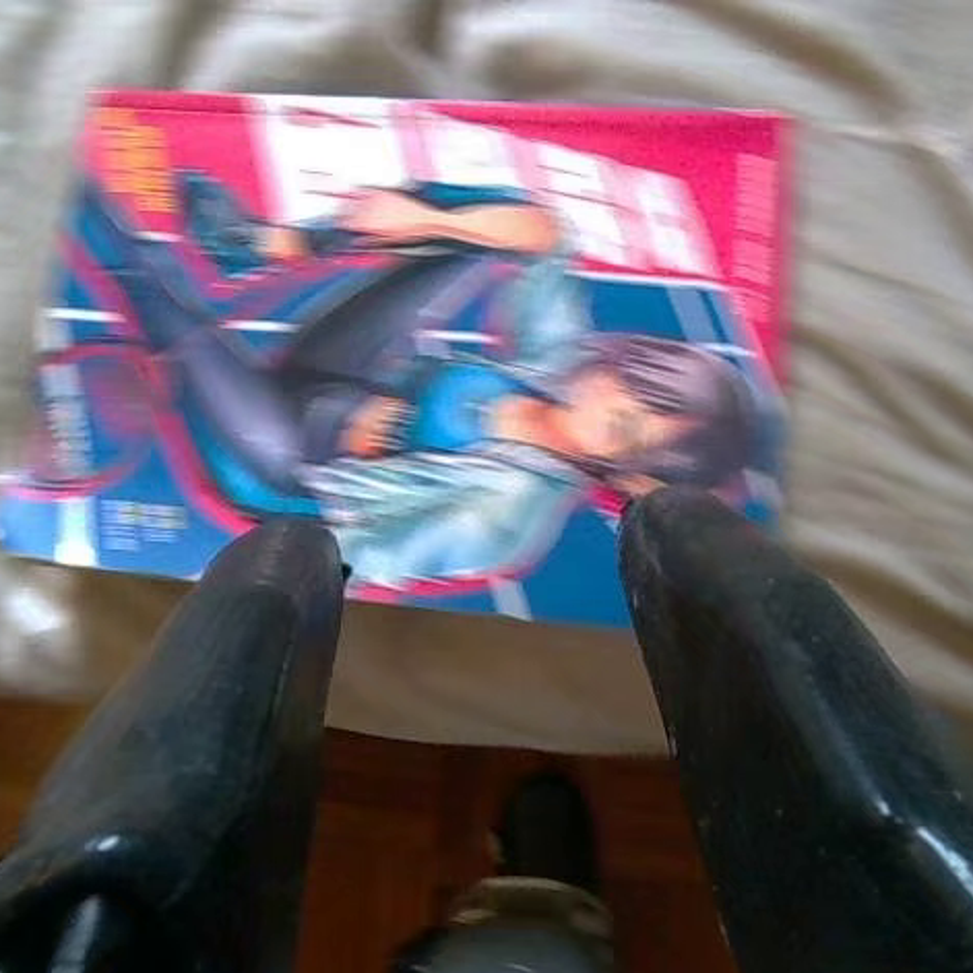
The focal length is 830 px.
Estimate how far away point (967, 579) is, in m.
0.23
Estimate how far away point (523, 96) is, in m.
0.25
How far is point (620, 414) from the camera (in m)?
0.23
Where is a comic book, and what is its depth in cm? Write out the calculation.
Location: (436, 329)
Edge pixels: (36, 345), (779, 372)
Apparent span = sqrt((779 - 36)^2 + (372 - 345)^2) = 743 px
True span ≈ 21.9 cm
Distance from the camera = focal length * true span / apparent span = 830 * 21.9 / 743 = 24.5 cm
